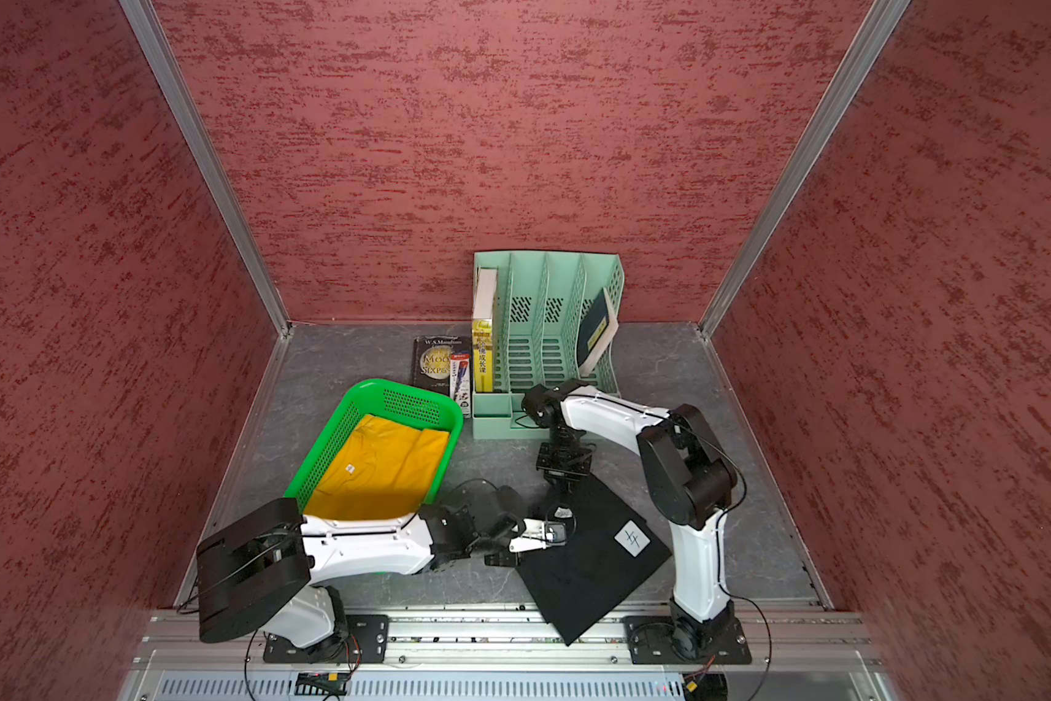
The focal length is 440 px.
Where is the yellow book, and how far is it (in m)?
(483, 317), 0.864 m
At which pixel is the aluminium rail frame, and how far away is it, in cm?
(488, 671), 74.5 cm
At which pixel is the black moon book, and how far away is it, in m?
(432, 353), 1.140 m
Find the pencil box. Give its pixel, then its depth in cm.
(460, 364), 109.3 cm
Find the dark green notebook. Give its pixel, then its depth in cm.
(598, 325), 102.7 cm
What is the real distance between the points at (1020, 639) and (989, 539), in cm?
11.5
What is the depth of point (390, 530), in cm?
54.4
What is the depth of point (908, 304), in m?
0.692
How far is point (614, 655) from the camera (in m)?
0.743
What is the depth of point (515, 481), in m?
0.938
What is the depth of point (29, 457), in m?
0.556
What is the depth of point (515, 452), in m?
0.987
